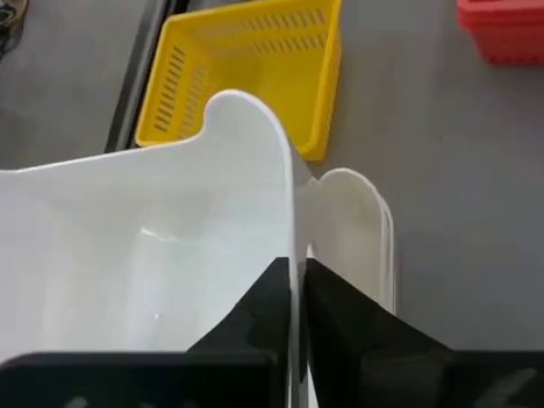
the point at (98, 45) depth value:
1.822 m.
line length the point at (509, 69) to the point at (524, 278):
0.131 m.
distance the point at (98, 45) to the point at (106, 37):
0.059 m.
